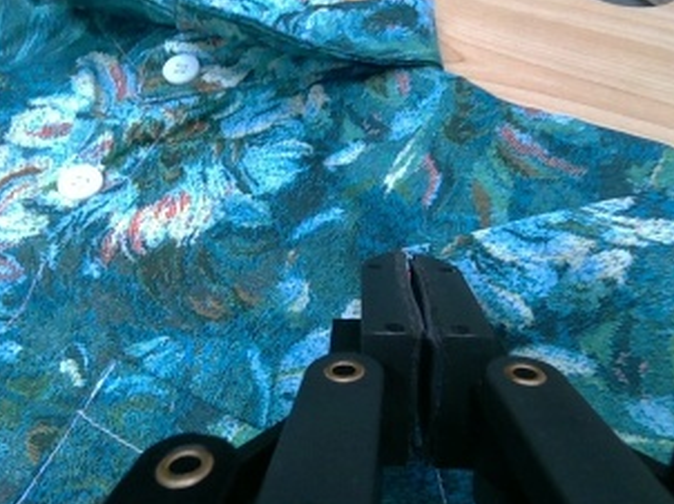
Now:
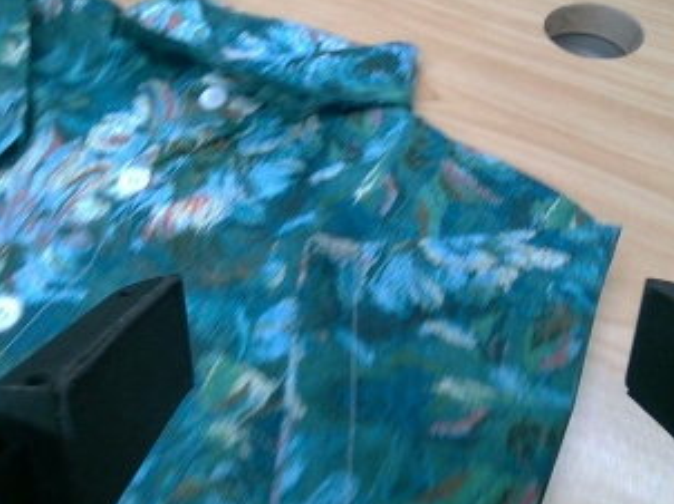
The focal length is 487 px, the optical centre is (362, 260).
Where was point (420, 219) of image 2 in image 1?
[479, 206]
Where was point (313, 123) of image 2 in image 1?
[317, 95]
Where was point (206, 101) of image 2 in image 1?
[172, 72]
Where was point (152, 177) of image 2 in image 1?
[107, 175]
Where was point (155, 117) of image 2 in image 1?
[102, 98]
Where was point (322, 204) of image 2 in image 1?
[348, 195]
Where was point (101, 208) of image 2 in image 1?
[36, 222]
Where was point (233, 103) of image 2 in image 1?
[208, 75]
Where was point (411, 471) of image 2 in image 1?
out of view
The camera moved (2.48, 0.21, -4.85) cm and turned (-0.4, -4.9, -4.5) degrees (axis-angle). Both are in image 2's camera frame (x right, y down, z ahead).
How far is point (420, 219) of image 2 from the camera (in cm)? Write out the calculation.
Match in image 1: (479, 206)
Lens distortion: small
Corrected for the turn = (479, 206) rotated by (0.4, 4.9, 4.5) degrees = (528, 212)
Parallax in x = 528 − 420 = 108 px
Pixels from centre = 528 − 362 = 166 px
Depth = (focal length × move right − pixels from centre × move ahead) ÷ parallax = (487 × 2.48 − 166 × (-4.85)) ÷ 108 = (1207.76 − (-805.1)) ÷ 108 = 2012.86 ÷ 108 = 18.6 cm
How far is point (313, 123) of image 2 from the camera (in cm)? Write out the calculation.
Match in image 1: (317, 95)
Lens distortion: small
Corrected for the turn = (317, 95) rotated by (0.4, 4.9, 4.5) degrees = (372, 90)
Parallax in x = 372 − 313 = 59 px
Pixels from centre = 372 − 362 = 10 px
Depth = (focal length × move right − pixels from centre × move ahead) ÷ parallax = (487 × 2.48 − 10 × (-4.85)) ÷ 59 = (1207.76 − (-48.5)) ÷ 59 = 1256.26 ÷ 59 = 21.3 cm
